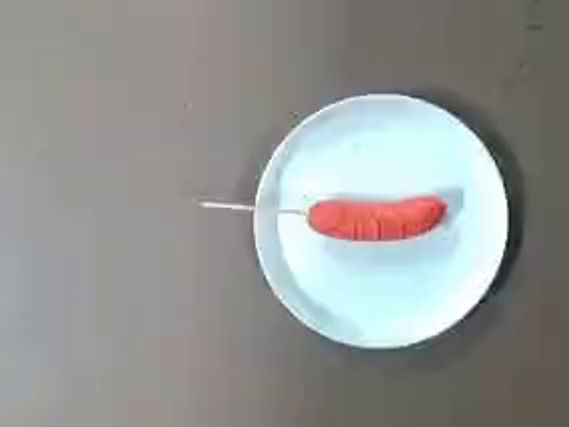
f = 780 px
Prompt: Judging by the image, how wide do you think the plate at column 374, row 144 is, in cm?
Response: It's about 18.5 centimeters across.

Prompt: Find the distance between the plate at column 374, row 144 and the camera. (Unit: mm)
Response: 564 millimeters from the camera.

